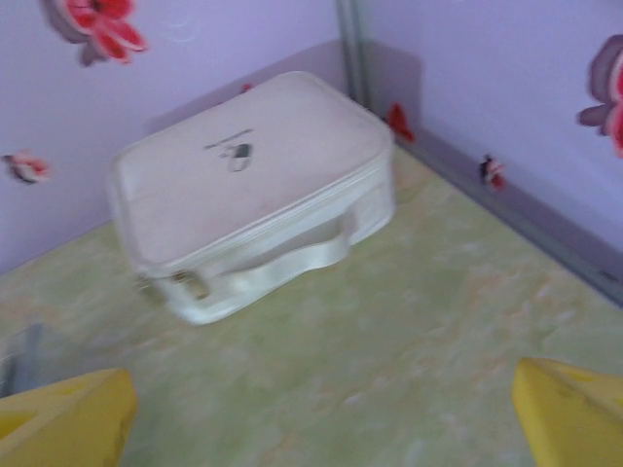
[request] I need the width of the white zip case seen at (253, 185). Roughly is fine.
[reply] 252 mm
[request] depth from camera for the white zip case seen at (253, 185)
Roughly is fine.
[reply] 334 mm
